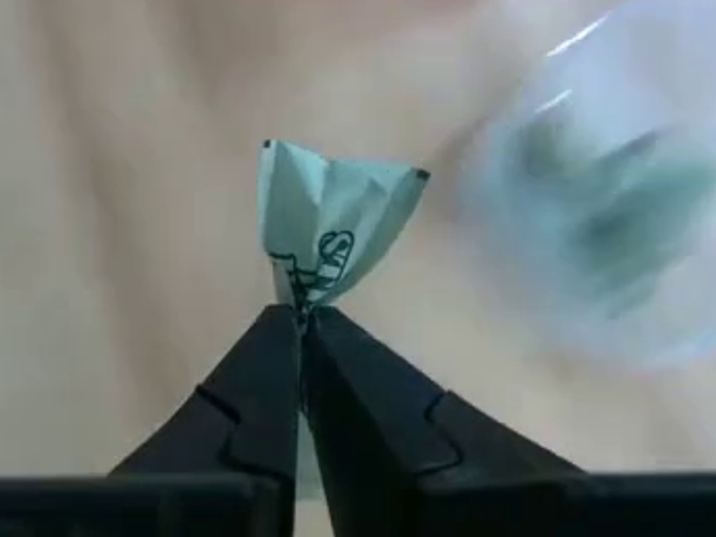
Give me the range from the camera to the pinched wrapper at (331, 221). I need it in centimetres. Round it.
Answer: around 12 cm
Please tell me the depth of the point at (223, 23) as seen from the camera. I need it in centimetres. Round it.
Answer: around 22 cm
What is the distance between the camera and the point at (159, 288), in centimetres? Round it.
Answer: around 19 cm
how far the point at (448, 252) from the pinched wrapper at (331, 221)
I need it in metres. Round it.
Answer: around 0.13 m
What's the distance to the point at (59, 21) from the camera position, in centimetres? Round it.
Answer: around 19 cm
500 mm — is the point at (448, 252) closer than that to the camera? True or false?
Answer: true
